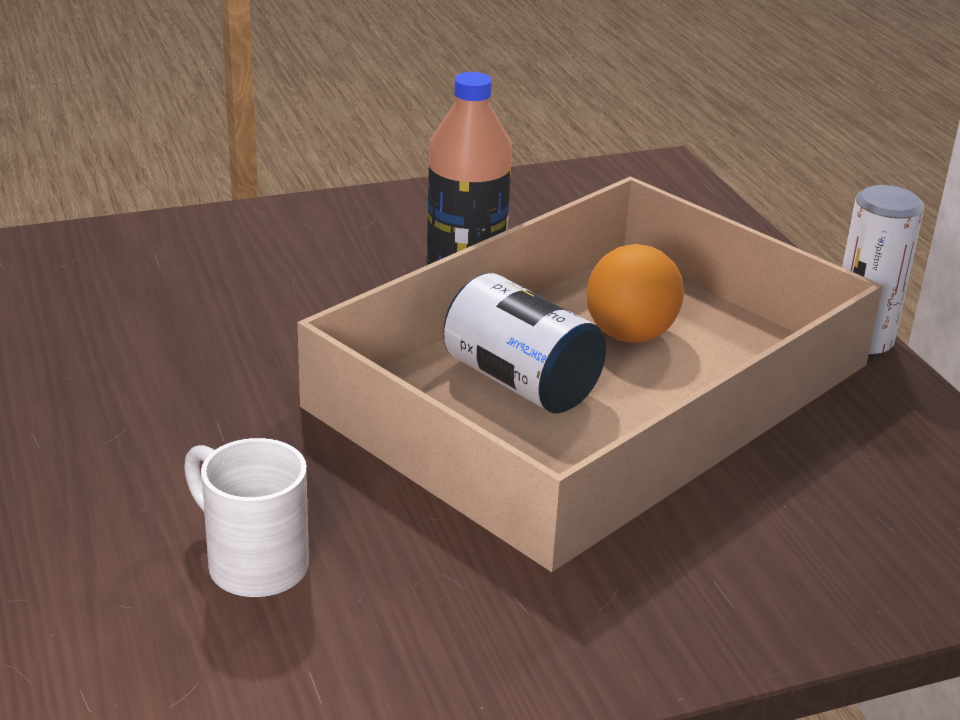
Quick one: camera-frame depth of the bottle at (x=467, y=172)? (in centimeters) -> Approximately 120.9 centimetres
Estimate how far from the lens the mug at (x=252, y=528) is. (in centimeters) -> Approximately 91.6 centimetres
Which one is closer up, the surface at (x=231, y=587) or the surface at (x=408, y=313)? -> The surface at (x=231, y=587)
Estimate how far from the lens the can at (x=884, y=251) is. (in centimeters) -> Approximately 116.6 centimetres
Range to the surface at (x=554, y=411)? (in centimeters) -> Approximately 111.6 centimetres
